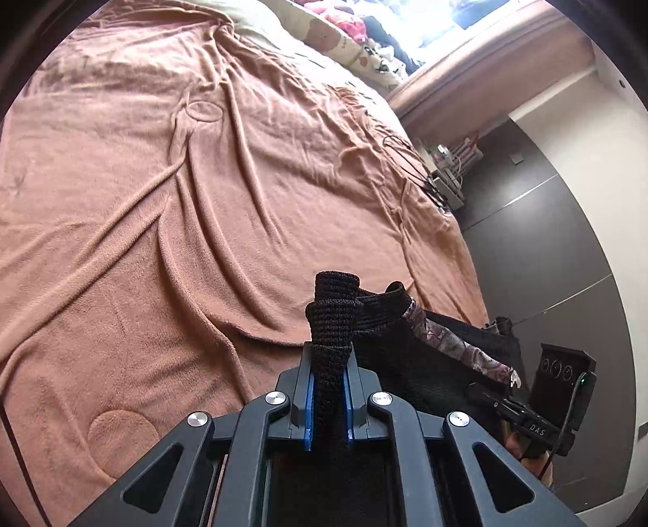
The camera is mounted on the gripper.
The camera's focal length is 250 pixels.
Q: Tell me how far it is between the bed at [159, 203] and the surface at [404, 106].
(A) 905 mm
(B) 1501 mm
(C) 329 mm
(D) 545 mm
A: B
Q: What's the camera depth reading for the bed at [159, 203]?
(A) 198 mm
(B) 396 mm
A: A
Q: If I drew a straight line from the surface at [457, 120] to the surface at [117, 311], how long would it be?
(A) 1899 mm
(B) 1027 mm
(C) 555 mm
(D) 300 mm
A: A
